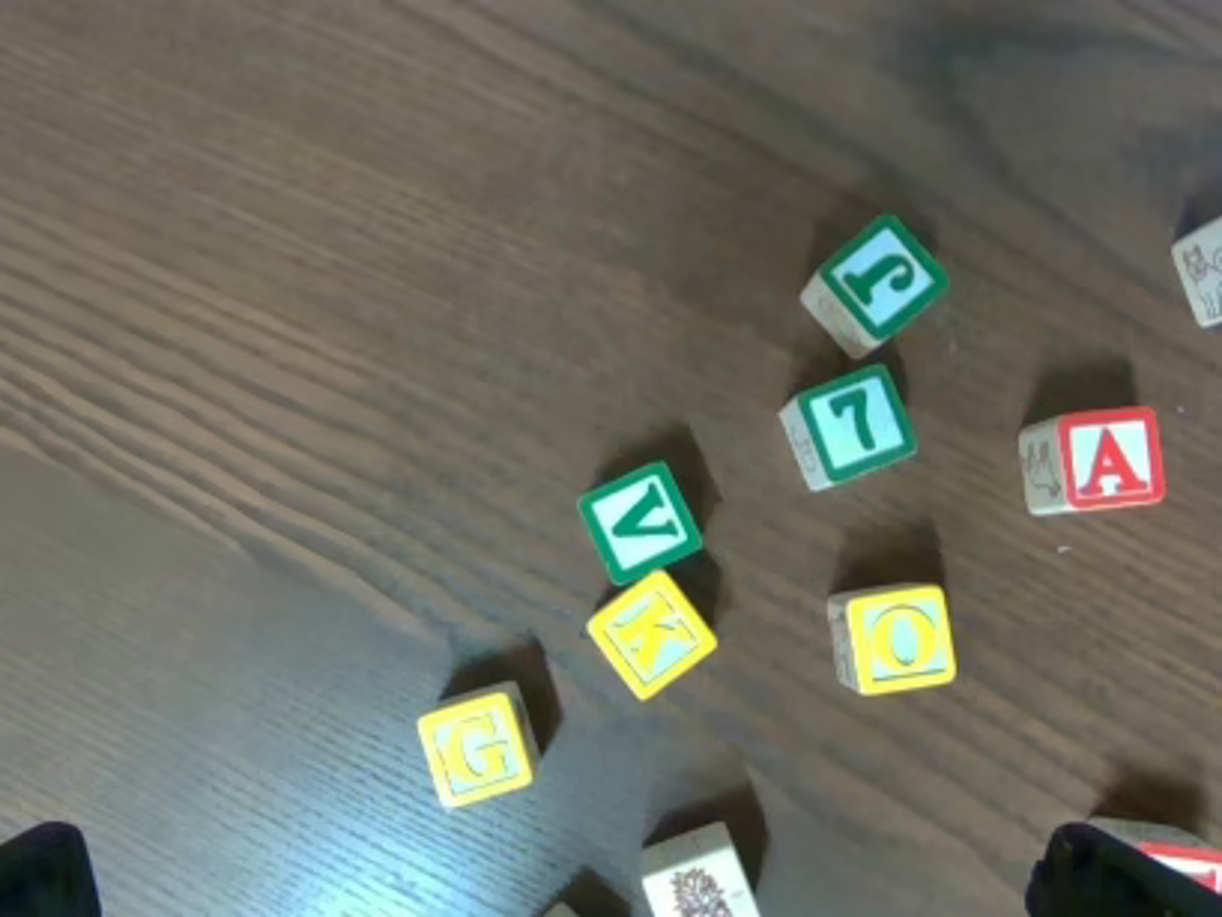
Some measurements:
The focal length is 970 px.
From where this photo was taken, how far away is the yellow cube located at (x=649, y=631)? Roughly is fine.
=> Around 300mm.
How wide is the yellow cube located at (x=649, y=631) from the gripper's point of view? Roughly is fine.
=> Around 30mm.
